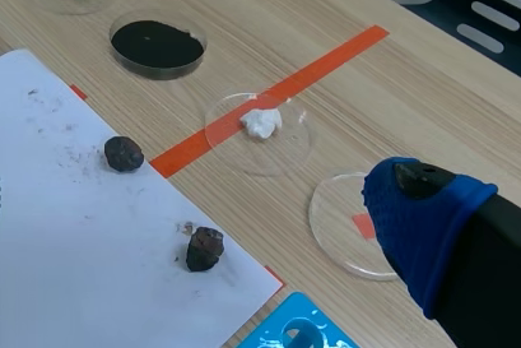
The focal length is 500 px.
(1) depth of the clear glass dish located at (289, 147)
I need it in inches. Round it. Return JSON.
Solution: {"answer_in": 16}
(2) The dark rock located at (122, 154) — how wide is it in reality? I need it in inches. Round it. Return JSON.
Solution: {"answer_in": 1}
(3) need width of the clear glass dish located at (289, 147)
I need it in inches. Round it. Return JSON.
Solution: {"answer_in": 3}
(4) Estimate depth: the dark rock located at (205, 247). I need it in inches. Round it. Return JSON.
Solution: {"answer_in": 12}
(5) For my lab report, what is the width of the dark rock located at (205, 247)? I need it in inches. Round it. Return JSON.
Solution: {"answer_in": 1}
